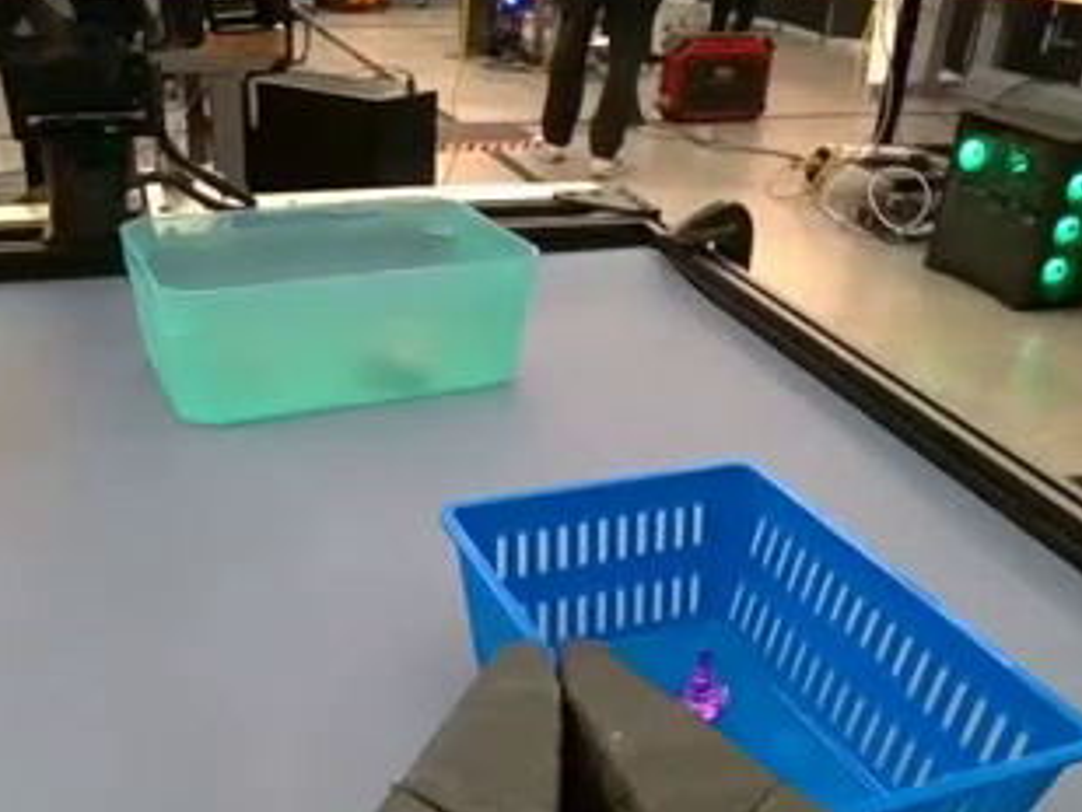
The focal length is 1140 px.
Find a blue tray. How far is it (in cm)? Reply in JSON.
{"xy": [775, 649], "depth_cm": 35.2}
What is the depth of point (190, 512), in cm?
43.0
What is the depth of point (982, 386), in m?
2.33
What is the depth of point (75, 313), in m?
0.62
